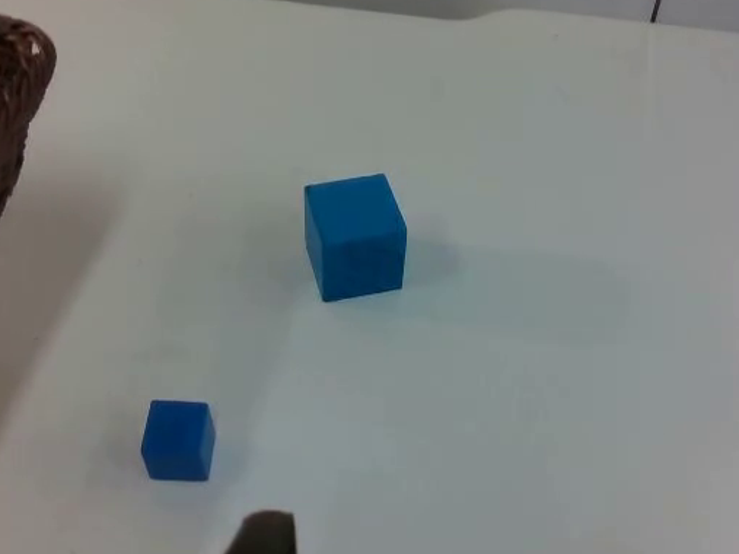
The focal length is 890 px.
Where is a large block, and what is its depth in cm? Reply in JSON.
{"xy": [356, 236], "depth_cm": 48.7}
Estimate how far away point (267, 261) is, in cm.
54.5
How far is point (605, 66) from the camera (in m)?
0.678
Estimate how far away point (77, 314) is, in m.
0.517
